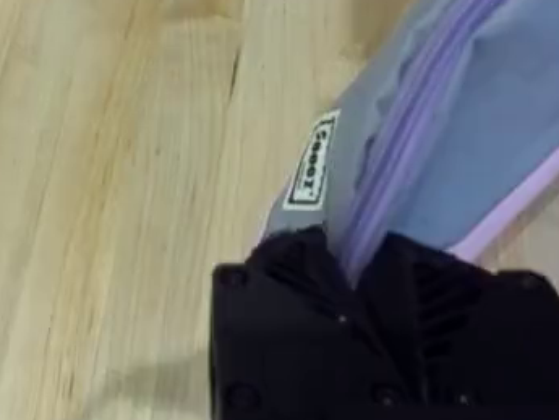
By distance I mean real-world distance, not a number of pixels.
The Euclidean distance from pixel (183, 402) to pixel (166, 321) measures 0.037m.
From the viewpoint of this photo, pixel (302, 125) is 0.297m away.
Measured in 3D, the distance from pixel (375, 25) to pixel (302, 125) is 0.067m.
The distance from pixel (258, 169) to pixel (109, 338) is 0.108m.
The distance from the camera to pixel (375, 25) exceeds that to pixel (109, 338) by 0.041m.
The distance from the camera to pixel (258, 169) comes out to 0.292m.
